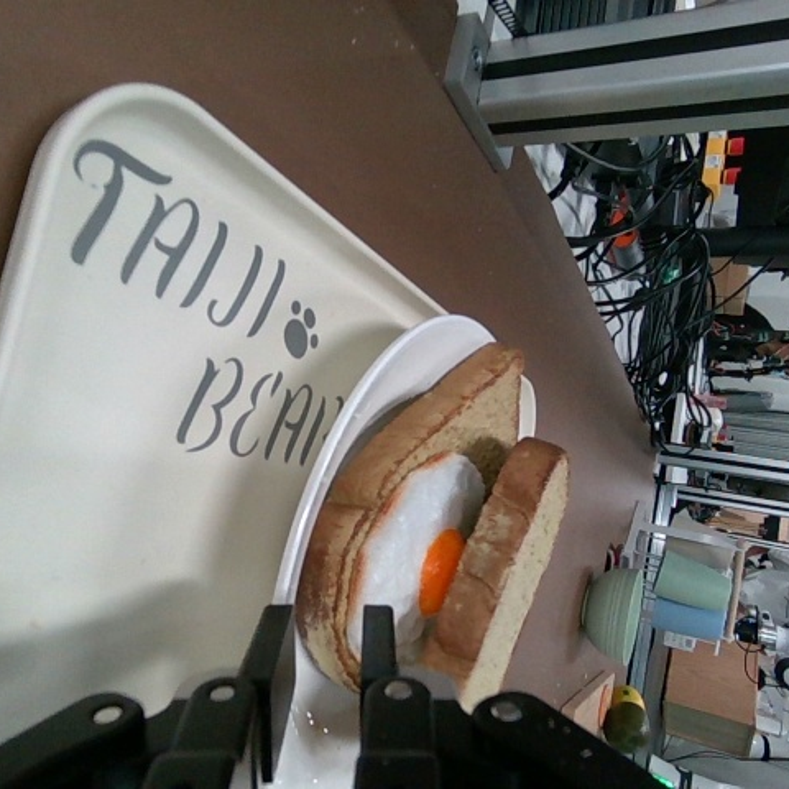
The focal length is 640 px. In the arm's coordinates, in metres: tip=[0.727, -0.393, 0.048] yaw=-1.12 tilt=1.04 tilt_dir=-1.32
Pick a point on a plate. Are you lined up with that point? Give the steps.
Plate: at (321, 747)
Spot straight below the gripper: (186, 590)
Offset right in the picture ≈ 0.043 m
Offset up in the picture ≈ -0.086 m
Picture right, in the arm's axes = (cos(yaw), sin(yaw)) = (cos(-1.12), sin(-1.12)) = (0.436, -0.900)
Picture up, in the arm's axes = (-sin(yaw), cos(yaw)) = (0.900, 0.436)
Move = offset right * picture right + offset up * picture up = 0.043 * (0.436, -0.900) + (-0.086) * (0.900, 0.436) = (-0.059, -0.076) m
New position = tip + move = (0.727, -0.393) + (-0.059, -0.076) = (0.668, -0.469) m
Length of the move = sqrt((-0.059)^2 + (-0.076)^2) = 0.096 m
Lined up (within 0.02 m)? 0.096 >= 0.02, so no
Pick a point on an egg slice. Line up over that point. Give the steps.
Egg slice: at (413, 549)
Spot straight below the gripper: (186, 590)
Offset right in the picture ≈ 0.079 m
Offset up in the picture ≈ -0.015 m, ignoring height (the point only appears above the landing spot because of the viewpoint)
Picture right, in the arm's axes = (cos(yaw), sin(yaw)) = (cos(-1.12), sin(-1.12)) = (0.436, -0.900)
Picture up, in the arm's axes = (-sin(yaw), cos(yaw)) = (0.900, 0.436)
Move = offset right * picture right + offset up * picture up = 0.079 * (0.436, -0.900) + (-0.015) * (0.900, 0.436) = (0.021, -0.078) m
New position = tip + move = (0.727, -0.393) + (0.021, -0.078) = (0.748, -0.471) m
Length of the move = sqrt(0.021^2 + (-0.078)^2) = 0.081 m
Lined up to begin with (within 0.02 m)? 0.081 >= 0.02, so no
